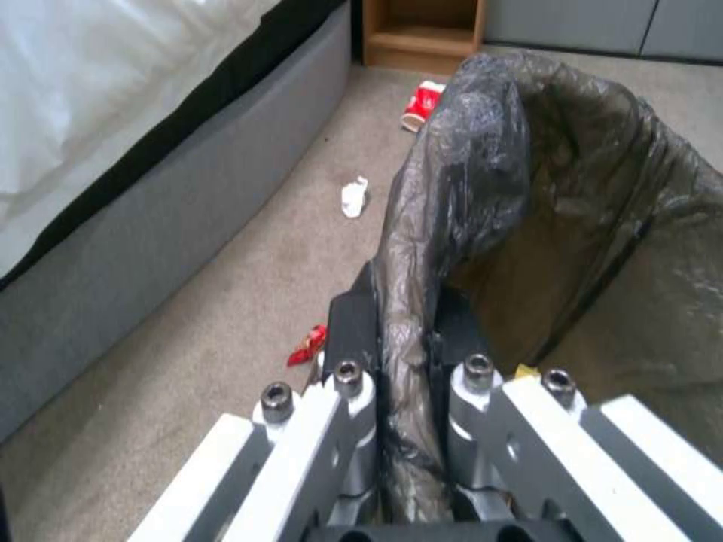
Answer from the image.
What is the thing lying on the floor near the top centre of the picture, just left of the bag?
It looks like a red and white paper cup lying on its side.
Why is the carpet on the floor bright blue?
The carpet isn't blue; it's a beige or greyish-tan colour.
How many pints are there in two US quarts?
Four pints
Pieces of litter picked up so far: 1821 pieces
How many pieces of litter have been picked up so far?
1821 pieces
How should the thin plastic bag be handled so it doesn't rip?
Grip it gently and pull slowly.
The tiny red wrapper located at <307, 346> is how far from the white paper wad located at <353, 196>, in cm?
29.8
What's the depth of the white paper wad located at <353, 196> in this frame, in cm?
79.0
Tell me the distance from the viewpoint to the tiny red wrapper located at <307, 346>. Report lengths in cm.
59.3
